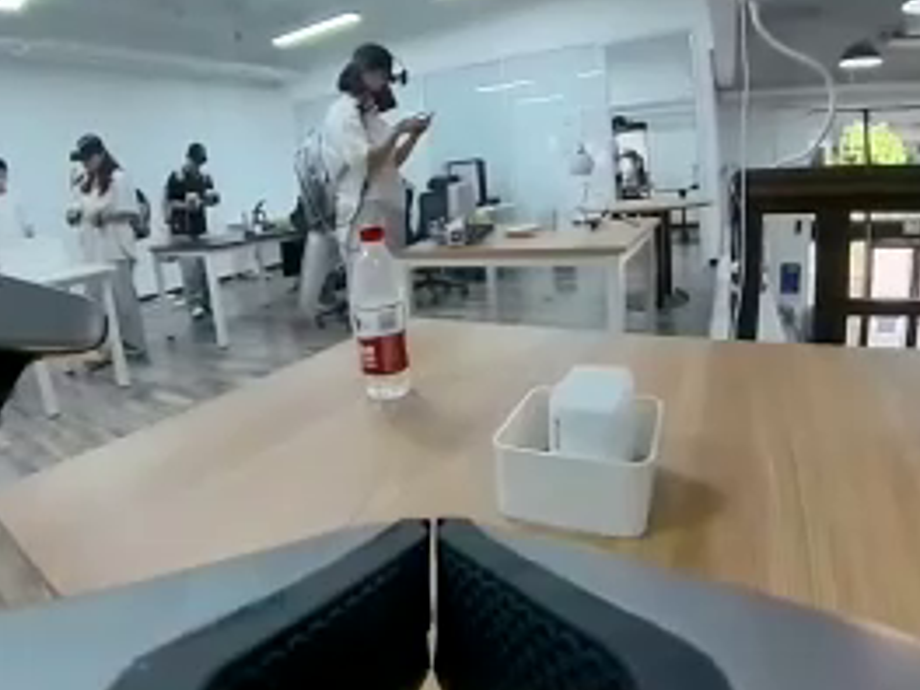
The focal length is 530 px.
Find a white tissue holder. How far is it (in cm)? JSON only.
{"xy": [585, 495], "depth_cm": 37.6}
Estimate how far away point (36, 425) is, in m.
2.397
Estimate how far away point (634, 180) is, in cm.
506.3
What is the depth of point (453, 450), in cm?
53.2
